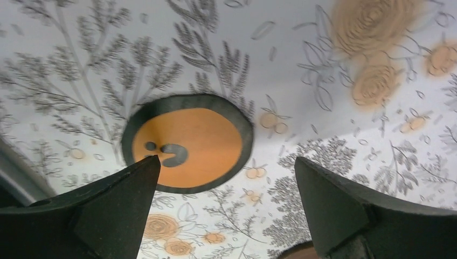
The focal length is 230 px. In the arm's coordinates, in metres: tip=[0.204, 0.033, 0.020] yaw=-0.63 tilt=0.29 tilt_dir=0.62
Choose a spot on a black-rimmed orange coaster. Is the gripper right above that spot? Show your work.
Black-rimmed orange coaster: pixel (192, 129)
Spot straight below the gripper: (224, 149)
Offset right in the picture ≈ -0.021 m
Offset up in the picture ≈ 0.018 m
Picture right, in the arm's axes = (cos(yaw), sin(yaw)) = (cos(-0.63), sin(-0.63)) = (0.808, -0.589)
Picture up, in the arm's axes = (-sin(yaw), cos(yaw)) = (0.589, 0.808)
Move = offset right · picture right + offset up · picture up = -0.021 · (0.808, -0.589) + 0.018 · (0.589, 0.808) = (-0.006, 0.027) m
Target = tip + move = (0.204, 0.033) + (-0.006, 0.027) = (0.198, 0.060) m
Distance to move = √((-0.006)² + 0.027²) = 0.028 m
Lined up (within 0.02 m)? 0.028 ≥ 0.02, so no
